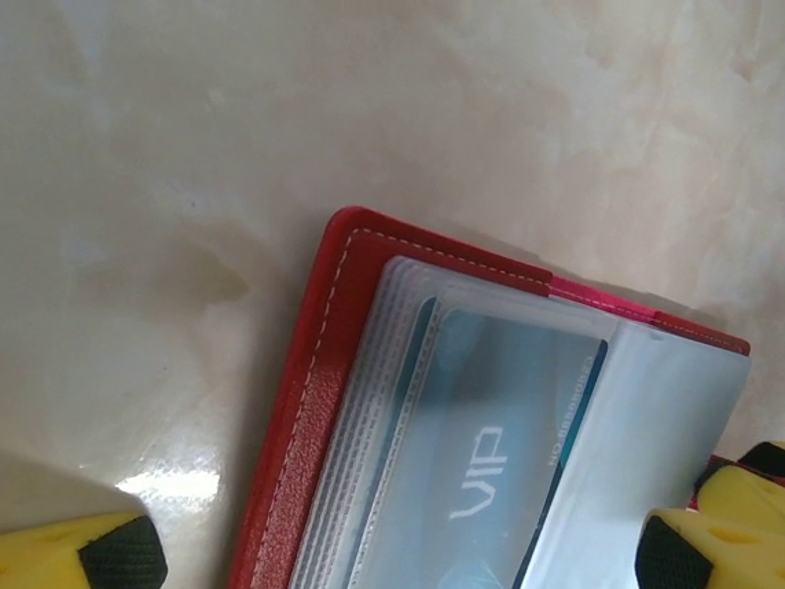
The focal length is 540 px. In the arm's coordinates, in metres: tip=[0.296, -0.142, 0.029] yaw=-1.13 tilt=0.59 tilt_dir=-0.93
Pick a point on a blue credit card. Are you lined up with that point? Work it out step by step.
Blue credit card: at (505, 441)
Going straight down, the gripper lands at: (390, 532)
Gap right in the picture ≈ 0.025 m
Gap up in the picture ≈ 0.011 m
Picture right, in the arm's axes = (cos(yaw), sin(yaw)) = (cos(-1.13), sin(-1.13)) = (0.427, -0.904)
Picture up, in the arm's axes = (-sin(yaw), cos(yaw)) = (0.904, 0.427)
Move = gap right × picture right + gap up × picture up = 0.025 × (0.427, -0.904) + 0.011 × (0.904, 0.427) = (0.021, -0.018) m
Target = tip + move = (0.296, -0.142) + (0.021, -0.018) = (0.317, -0.160) m
Length of the move = √(0.021² + (-0.018)²) = 0.028 m
Lined up (within 0.02 m)? 0.028 ≥ 0.02, so no
